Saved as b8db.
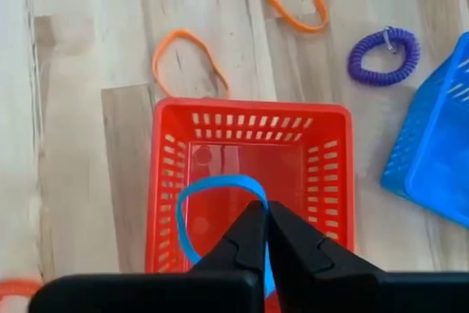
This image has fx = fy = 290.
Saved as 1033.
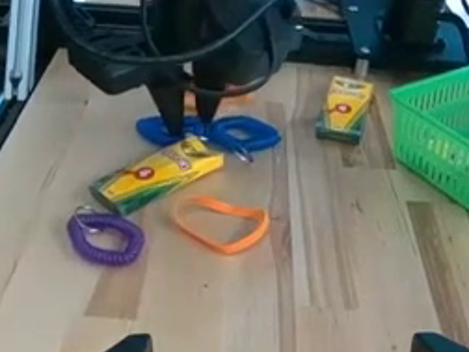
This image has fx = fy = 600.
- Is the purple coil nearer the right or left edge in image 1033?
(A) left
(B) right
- A
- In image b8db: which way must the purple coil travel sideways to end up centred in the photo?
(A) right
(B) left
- B
